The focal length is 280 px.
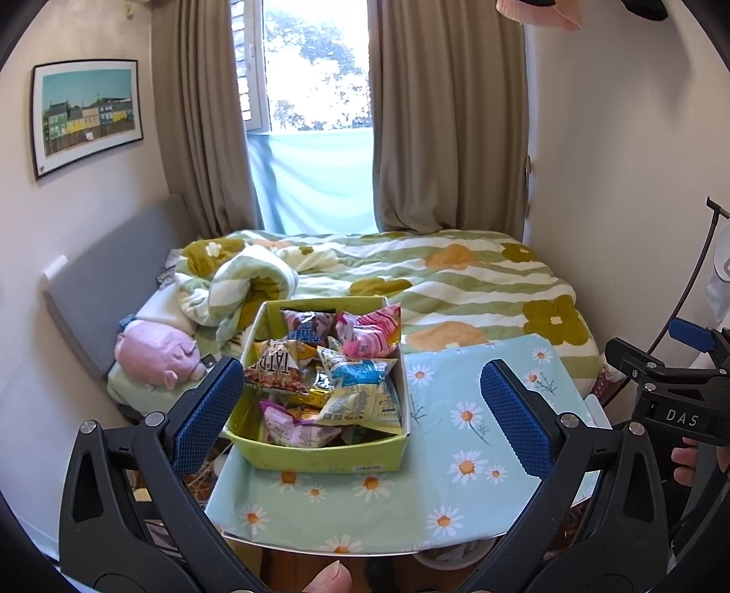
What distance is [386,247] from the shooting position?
1.258 m

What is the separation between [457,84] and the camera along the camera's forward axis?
3.662ft

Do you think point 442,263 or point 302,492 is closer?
point 302,492

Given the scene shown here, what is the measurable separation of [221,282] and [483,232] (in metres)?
1.276

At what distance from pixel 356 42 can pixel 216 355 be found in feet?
5.650

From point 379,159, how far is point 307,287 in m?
0.775

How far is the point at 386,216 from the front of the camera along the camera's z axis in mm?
1483

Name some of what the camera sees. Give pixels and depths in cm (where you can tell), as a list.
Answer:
- box (320, 452): 28.7 cm
- plush toy (155, 356): 68.5 cm
- window (315, 69)
- snack packets (324, 382)

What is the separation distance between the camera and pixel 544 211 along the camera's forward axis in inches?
49.54

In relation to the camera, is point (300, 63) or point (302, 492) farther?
point (300, 63)

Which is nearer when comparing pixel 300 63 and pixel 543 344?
pixel 543 344

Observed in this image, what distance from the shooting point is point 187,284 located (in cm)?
93.4

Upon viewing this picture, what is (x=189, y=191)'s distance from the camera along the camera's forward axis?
132.5cm

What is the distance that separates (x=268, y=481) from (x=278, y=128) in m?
1.688

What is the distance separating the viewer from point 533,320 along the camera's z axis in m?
0.811

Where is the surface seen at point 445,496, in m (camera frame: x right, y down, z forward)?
(0.115, 0.295, 0.291)

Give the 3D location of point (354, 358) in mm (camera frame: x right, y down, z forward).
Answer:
(-11, 99, 357)

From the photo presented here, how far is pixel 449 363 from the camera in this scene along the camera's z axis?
0.517 metres
